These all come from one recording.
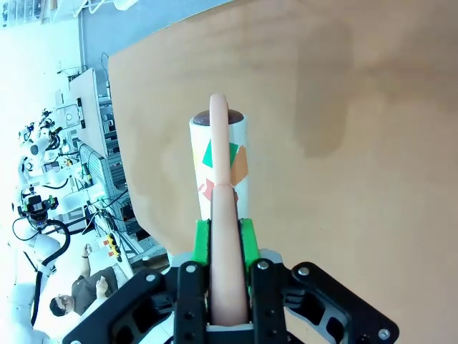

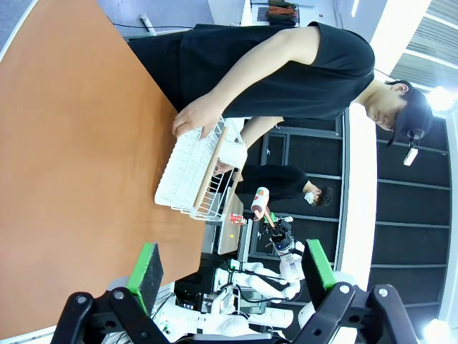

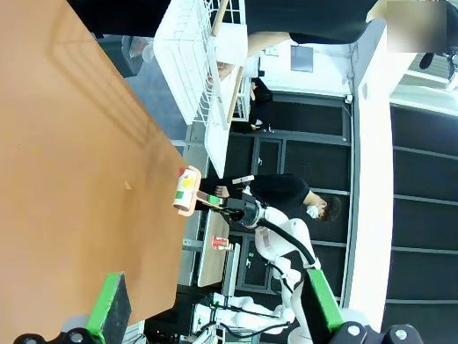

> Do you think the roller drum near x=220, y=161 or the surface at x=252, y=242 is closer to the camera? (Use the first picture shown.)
the surface at x=252, y=242
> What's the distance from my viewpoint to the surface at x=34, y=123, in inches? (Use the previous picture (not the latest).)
12.0 inches
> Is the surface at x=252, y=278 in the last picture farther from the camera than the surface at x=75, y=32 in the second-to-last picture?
yes
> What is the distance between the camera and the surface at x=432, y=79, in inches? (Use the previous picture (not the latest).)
106.0 inches
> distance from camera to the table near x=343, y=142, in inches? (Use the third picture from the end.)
10.2 inches
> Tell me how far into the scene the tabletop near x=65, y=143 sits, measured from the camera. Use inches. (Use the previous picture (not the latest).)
14.9 inches
